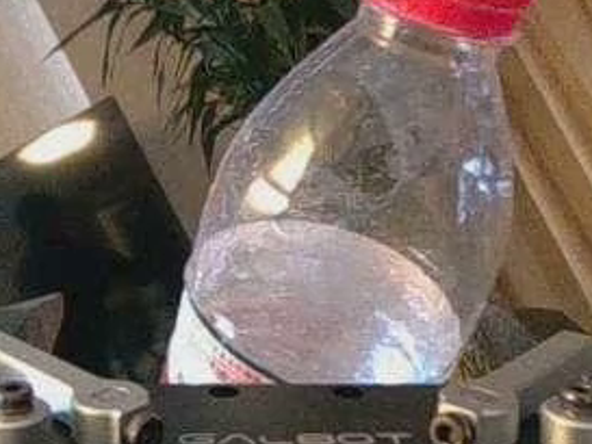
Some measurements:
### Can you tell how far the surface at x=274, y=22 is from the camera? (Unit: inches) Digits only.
77.1

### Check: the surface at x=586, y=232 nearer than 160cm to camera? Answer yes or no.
no

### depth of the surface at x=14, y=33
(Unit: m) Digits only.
2.878

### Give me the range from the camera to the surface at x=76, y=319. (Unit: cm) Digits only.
244.0

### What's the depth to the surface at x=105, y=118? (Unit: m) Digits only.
2.461

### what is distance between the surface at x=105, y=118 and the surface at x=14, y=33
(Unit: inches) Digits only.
27.5

